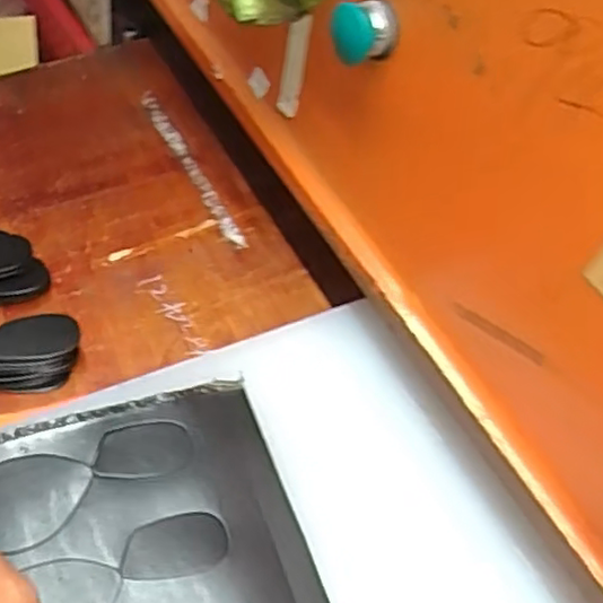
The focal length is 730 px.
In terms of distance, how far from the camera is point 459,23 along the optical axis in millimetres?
412

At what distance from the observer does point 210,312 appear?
65.9 cm

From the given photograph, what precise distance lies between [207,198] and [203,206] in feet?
0.033

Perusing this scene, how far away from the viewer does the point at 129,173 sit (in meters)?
0.735

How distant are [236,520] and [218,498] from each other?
19 mm

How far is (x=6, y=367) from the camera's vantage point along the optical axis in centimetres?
55.3

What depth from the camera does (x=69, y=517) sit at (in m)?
0.483

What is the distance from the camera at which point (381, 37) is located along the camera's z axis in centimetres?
46.5

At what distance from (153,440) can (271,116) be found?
0.296 m

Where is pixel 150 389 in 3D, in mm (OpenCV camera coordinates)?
(-118, 67, 546)

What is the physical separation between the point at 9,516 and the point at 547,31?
43.0 centimetres

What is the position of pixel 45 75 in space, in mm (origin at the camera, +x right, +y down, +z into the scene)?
(-301, -265, 804)

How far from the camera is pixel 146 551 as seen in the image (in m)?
0.481

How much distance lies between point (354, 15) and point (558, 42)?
0.139 metres

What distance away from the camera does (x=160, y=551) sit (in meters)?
0.483

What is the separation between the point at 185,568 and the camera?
0.480 m

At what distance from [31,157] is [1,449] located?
13.74 inches

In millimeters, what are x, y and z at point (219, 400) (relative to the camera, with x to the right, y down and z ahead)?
(-66, 75, 557)
